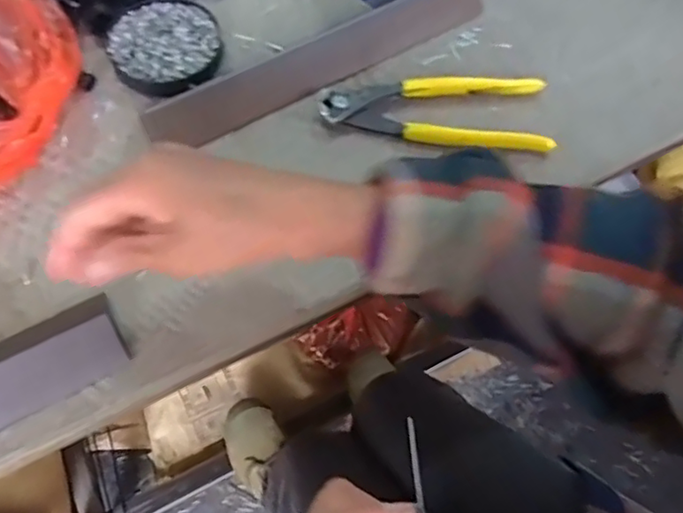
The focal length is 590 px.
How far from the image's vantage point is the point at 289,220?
0.902 feet

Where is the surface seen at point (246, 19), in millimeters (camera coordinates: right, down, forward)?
(-79, -196, 489)

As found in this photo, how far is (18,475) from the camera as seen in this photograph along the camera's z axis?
63.7 cm

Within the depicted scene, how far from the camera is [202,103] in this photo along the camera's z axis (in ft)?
1.399

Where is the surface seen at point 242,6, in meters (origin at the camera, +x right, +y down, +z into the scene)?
(-0.083, -0.209, 0.495)

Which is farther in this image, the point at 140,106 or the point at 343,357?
the point at 343,357

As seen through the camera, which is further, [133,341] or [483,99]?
[483,99]

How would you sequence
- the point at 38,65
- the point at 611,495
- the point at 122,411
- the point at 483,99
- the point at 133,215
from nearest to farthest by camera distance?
the point at 133,215 → the point at 122,411 → the point at 38,65 → the point at 483,99 → the point at 611,495

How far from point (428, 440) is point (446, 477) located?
0.036m

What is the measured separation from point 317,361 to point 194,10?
27.65 inches

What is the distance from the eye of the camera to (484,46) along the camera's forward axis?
0.476 m

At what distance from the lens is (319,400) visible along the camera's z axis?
3.271 ft

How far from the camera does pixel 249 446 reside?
0.926 m

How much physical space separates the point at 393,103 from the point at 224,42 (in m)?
0.145

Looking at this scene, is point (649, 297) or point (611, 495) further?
point (611, 495)

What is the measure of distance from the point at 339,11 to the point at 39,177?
0.265m

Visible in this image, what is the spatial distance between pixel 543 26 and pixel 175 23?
0.293 meters

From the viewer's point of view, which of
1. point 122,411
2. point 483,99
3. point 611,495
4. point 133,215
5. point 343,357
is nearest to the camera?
point 133,215

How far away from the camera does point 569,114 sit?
1.492ft

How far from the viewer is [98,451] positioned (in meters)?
0.992

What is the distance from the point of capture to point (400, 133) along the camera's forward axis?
427 mm

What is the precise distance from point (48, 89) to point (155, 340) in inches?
7.18

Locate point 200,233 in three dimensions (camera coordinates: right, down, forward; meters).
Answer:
(-0.064, -0.010, 0.268)
